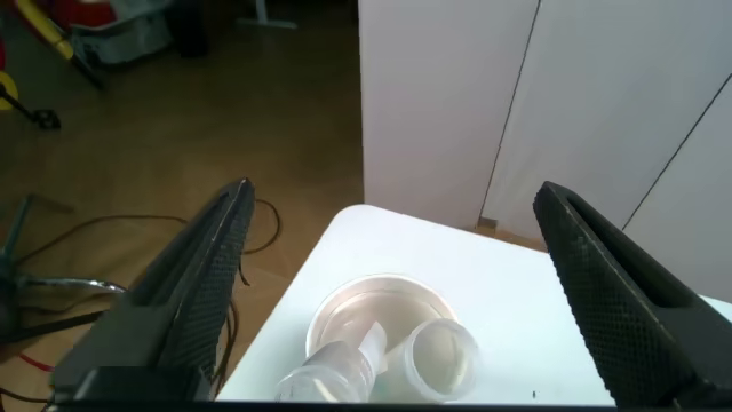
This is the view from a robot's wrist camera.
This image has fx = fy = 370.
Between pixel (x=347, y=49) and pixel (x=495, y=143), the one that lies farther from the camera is pixel (x=347, y=49).
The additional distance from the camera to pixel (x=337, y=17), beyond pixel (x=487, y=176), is 178.5 centimeters.
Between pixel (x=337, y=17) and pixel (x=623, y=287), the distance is 325.8 centimeters.
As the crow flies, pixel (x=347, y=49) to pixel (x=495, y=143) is 176.4 centimeters.
